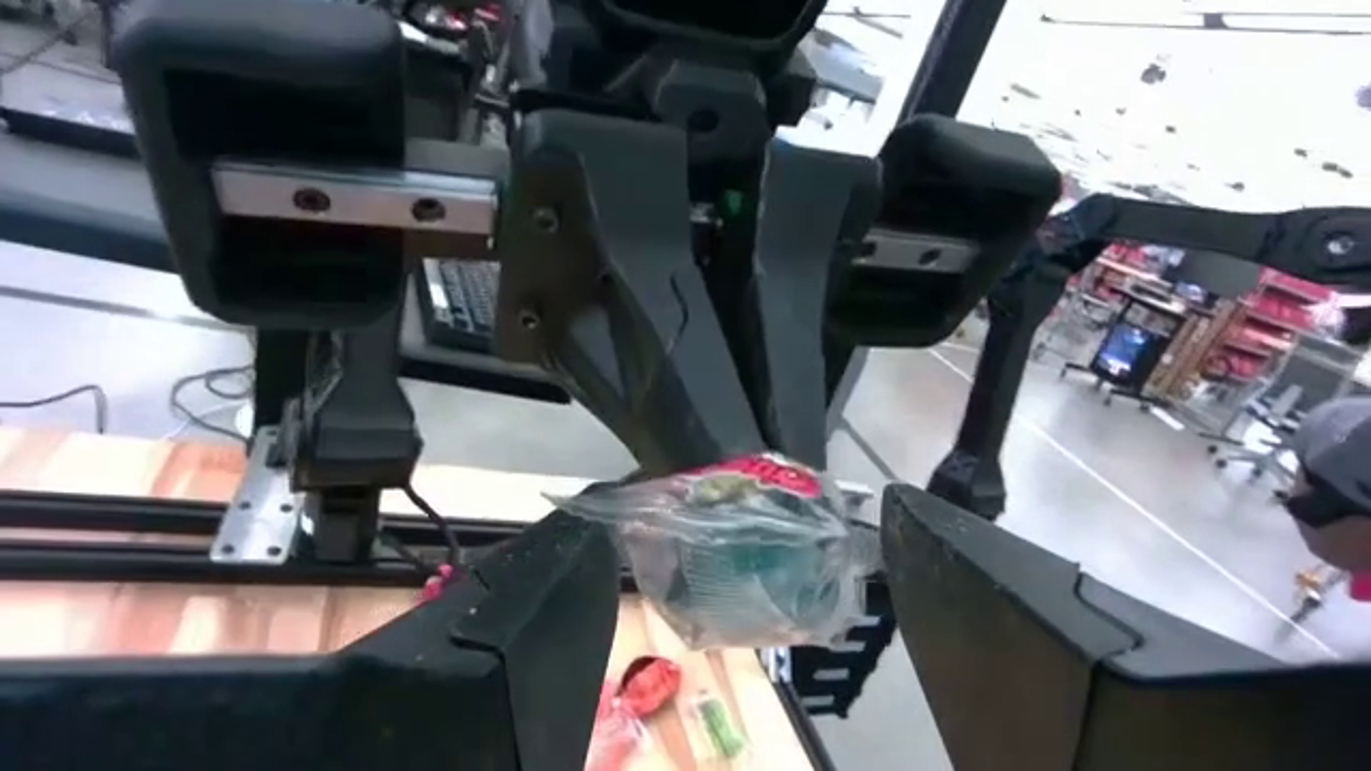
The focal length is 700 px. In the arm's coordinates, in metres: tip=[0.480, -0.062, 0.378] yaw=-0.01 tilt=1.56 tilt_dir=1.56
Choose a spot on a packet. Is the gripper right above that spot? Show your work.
Packet: pixel (740, 560)
Going straight down, the gripper lands at: (755, 512)
Offset right in the picture ≈ -0.005 m
Offset up in the picture ≈ -0.019 m
Picture right, in the arm's axes = (cos(yaw), sin(yaw)) = (cos(-0.01), sin(-0.01)) = (1.000, -0.010)
Picture up, in the arm's axes = (-sin(yaw), cos(yaw)) = (0.010, 1.000)
Move = offset right × picture right + offset up × picture up = -0.005 × (1.000, -0.010) + (-0.019) × (0.010, 1.000) = (-0.005, -0.019) m
Goal = tip + move = (0.480, -0.062) + (-0.005, -0.019) = (0.475, -0.081) m
Length of the move = √((-0.005)² + (-0.019)²) = 0.01965 m
Lined up (within 0.02 m)? 0.01965 < 0.02, so yes
